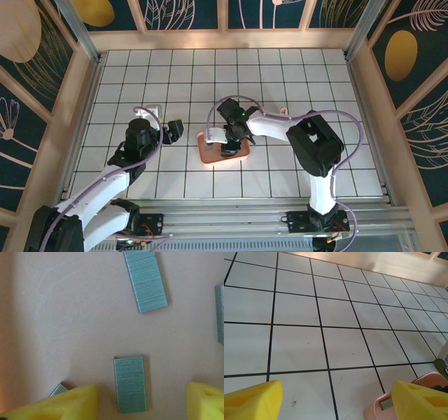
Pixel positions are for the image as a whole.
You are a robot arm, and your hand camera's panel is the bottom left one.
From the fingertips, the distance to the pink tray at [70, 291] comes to 5 cm.
